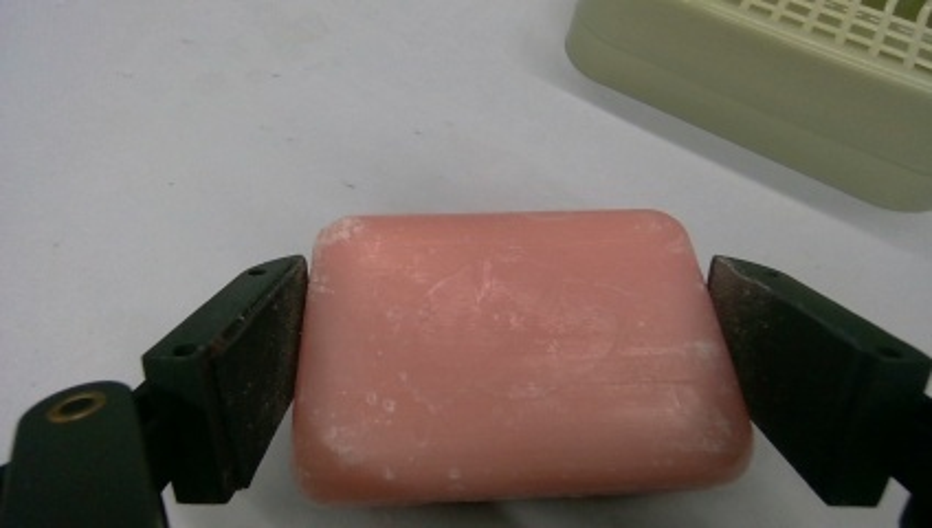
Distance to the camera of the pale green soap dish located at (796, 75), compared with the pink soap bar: farther.
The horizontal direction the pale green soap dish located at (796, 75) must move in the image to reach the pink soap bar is left.
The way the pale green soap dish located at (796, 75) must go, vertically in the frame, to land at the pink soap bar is down.
